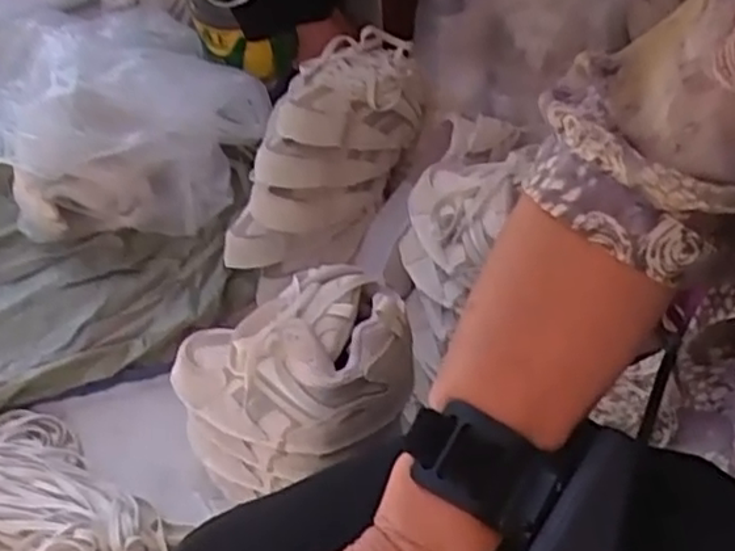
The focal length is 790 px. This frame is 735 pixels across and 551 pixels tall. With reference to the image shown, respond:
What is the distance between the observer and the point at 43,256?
3.494 ft

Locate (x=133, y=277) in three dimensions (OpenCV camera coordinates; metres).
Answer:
(-0.301, 0.003, 1.013)

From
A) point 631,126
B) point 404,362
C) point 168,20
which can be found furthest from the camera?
point 168,20

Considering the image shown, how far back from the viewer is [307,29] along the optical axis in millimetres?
1205

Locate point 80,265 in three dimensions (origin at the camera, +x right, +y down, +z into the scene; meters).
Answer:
(-0.383, -0.013, 1.052)

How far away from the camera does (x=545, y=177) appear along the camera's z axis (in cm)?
31.5

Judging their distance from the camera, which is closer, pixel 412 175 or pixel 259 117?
pixel 412 175

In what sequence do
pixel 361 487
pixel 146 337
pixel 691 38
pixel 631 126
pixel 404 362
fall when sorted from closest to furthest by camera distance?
pixel 691 38
pixel 631 126
pixel 361 487
pixel 404 362
pixel 146 337

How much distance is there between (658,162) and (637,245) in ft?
0.123

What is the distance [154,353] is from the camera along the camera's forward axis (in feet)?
3.243

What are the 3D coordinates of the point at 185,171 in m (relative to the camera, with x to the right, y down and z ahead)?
(-0.245, -0.141, 1.062)

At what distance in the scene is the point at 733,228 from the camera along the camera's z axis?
30.1cm

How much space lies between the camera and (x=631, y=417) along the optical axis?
362 millimetres

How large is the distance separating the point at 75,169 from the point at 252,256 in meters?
0.321

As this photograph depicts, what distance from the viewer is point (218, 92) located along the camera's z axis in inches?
42.98

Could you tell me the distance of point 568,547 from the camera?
0.967ft

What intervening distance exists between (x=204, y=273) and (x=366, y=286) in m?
0.471

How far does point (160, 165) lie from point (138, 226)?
3.47 inches

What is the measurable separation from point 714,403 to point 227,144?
91.7cm

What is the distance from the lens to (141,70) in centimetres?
107.9

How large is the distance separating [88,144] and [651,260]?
864mm

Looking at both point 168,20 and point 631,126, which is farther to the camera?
point 168,20

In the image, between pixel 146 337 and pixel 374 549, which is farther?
pixel 146 337
